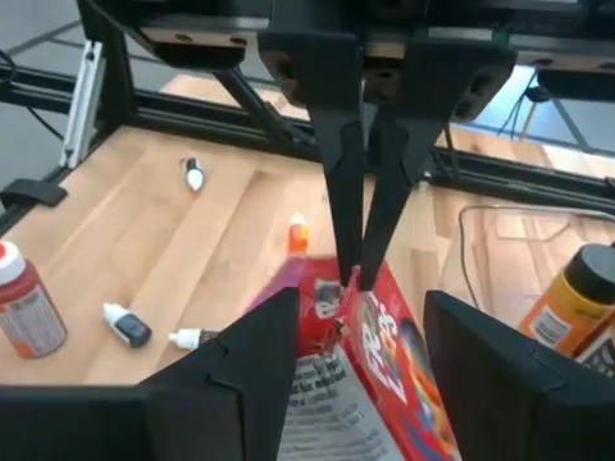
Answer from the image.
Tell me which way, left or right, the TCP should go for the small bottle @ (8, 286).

Looks like left.

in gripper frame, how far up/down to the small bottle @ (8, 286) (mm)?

Move 70 mm down.

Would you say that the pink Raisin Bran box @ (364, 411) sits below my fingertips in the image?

Yes.

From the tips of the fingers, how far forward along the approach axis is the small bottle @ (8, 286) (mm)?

It's 141 mm.

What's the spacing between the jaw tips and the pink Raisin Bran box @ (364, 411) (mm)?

31 mm in a straight line.

